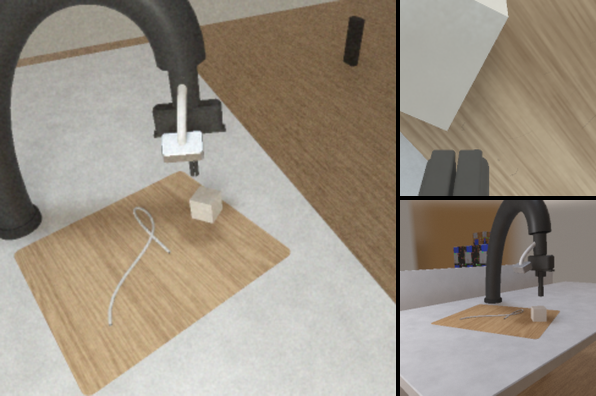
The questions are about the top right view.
Work out how far the block located at x=416, y=30 is from the camera's viewpoint.
Answer: Roughly 0.129 m from the viewpoint.
I'm wondering how far pixel x=503, y=38 is from the block located at x=416, y=30.
Answer: My estimate is 0.055 m.
What's the z-distance of pixel x=521, y=74 from the camera?
Answer: Estimated at 0.185 m.
Compute the depth of pixel x=471, y=130 in camera coordinates.
Answer: 0.197 m from the camera.
Camera distance of pixel x=578, y=176?
Answer: Approximately 0.209 m.
